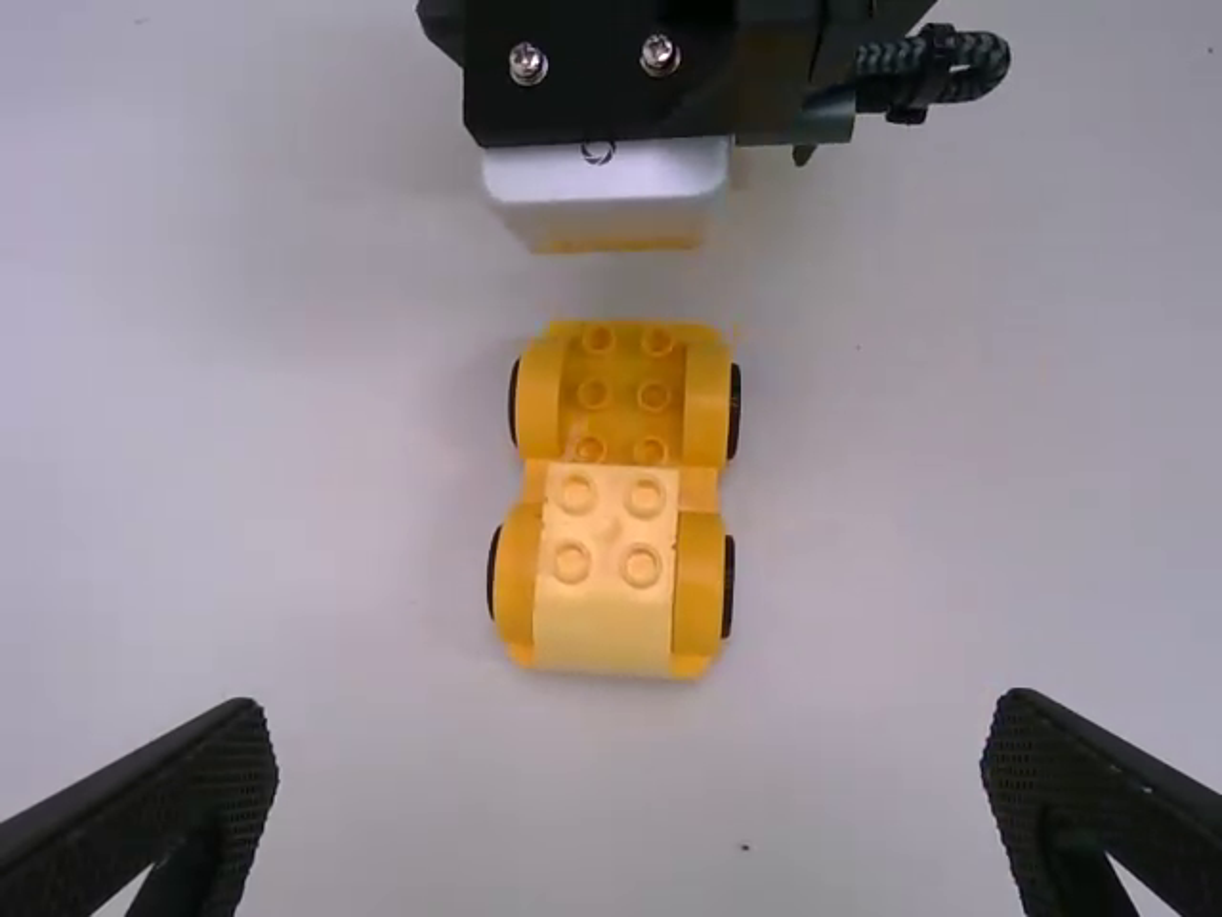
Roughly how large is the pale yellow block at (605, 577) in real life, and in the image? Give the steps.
Actual size ~ 4.8 cm
Endpoints: (600, 671), (612, 467)
Size in pixels = sqrt((612 - 600)**2 + (671 - 467)**2) = 204 px
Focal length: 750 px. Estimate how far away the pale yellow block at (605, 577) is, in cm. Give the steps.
Distance from the camera = focal length * actual size / size in pixels = 750 * 4.8 / 204 = 17.6 cm
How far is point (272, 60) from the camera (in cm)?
27.1
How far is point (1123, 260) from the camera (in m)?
0.227
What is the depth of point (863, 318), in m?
0.226
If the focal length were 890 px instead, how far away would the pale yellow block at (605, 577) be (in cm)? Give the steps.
Distance from the camera = focal length * actual size / size in pixels = 890 * 4.8 / 204 = 20.9 cm
